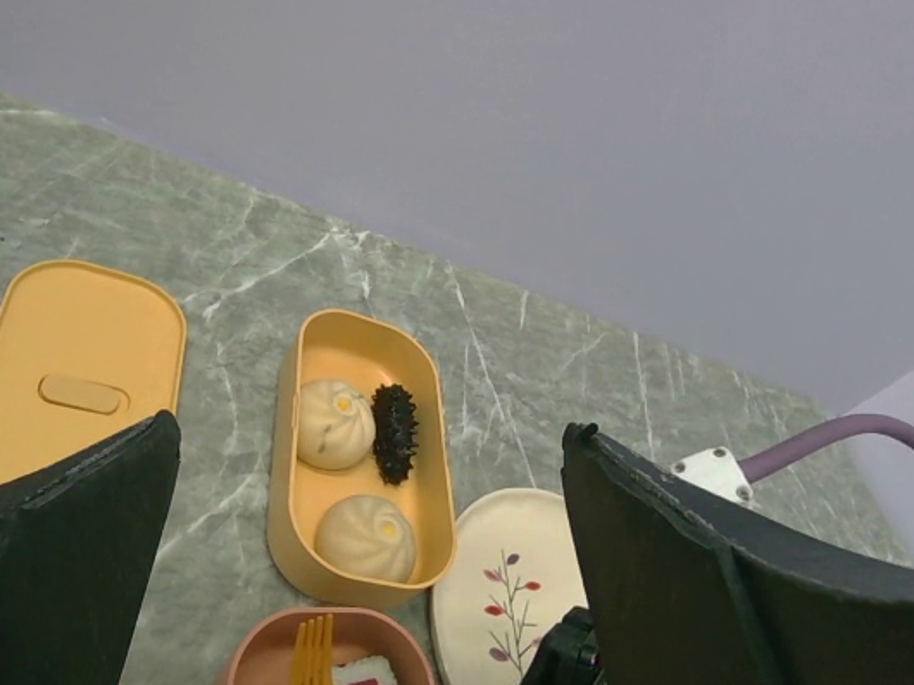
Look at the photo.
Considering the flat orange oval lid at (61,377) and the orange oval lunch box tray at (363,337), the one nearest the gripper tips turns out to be the flat orange oval lid.
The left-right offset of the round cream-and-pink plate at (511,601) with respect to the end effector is 7.9 cm to the right.
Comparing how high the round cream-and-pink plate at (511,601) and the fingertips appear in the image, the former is lower.
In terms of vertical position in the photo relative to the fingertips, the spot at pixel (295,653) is further down.
